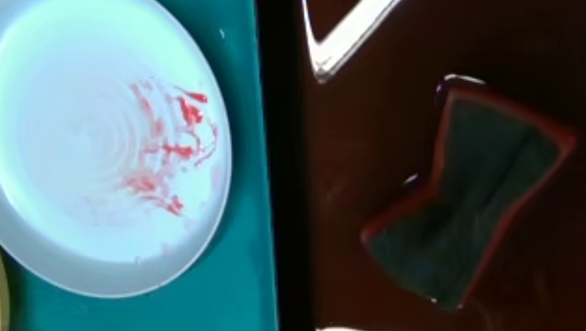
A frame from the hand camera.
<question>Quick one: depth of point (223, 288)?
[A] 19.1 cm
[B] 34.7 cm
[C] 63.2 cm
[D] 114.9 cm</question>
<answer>B</answer>
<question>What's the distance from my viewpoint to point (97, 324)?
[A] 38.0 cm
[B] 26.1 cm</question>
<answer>A</answer>
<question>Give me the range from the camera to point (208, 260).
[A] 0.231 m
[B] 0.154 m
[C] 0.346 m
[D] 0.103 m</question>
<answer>C</answer>
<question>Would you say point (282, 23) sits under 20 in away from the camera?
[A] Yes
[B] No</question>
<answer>A</answer>
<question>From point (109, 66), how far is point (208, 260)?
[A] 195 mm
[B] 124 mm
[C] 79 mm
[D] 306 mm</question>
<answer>B</answer>
